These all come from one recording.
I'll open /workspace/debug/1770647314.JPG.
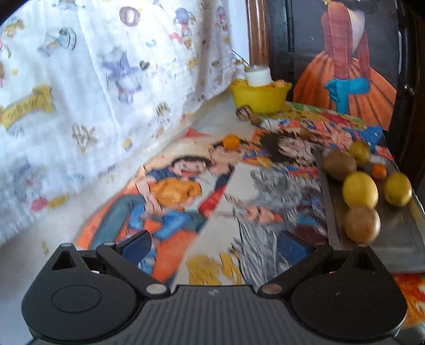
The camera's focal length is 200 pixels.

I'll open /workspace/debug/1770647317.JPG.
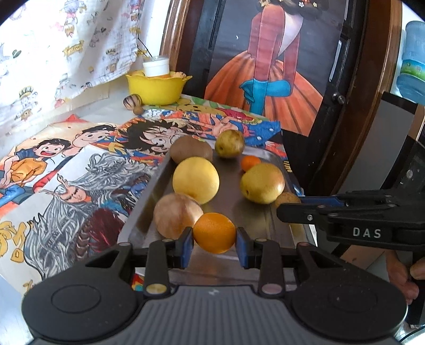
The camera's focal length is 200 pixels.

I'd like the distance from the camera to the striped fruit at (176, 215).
The camera is 17.7 cm from the striped fruit at (176, 215).
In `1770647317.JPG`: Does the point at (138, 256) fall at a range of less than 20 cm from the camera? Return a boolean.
True
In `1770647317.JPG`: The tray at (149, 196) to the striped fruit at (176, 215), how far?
Around 6.3 cm, point to point.
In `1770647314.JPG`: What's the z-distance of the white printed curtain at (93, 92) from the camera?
About 16.6 cm.
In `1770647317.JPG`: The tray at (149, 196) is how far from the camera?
Approximately 22.1 cm.
